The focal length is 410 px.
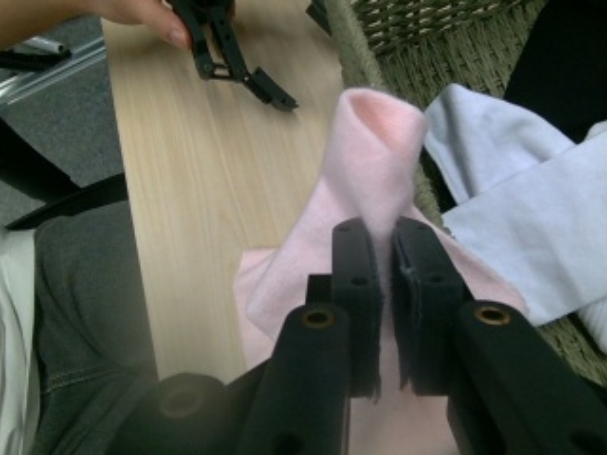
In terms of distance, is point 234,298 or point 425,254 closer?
point 425,254

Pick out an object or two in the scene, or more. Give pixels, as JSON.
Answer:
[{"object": "pink sock", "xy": [372, 156]}]

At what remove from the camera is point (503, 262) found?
22.8 centimetres

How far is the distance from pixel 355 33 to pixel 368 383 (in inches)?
6.27

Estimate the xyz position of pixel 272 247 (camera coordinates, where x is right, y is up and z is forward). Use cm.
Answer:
(-2.1, -1.4, 29.6)

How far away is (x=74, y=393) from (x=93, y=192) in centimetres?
26.9

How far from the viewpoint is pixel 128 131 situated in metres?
0.364

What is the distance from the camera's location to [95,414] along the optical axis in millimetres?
400

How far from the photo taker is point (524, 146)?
9.44 inches

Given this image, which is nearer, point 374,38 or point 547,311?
point 547,311

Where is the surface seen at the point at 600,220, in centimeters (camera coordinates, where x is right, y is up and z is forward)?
(16.2, 0.4, 20.9)

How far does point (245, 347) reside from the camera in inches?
10.76

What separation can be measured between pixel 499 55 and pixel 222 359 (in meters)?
0.289

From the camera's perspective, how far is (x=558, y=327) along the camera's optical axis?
22.3 cm

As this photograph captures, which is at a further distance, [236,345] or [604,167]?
[236,345]

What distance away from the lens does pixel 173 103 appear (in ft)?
1.179

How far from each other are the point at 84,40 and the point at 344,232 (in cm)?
157.5

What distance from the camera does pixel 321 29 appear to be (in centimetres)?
34.0
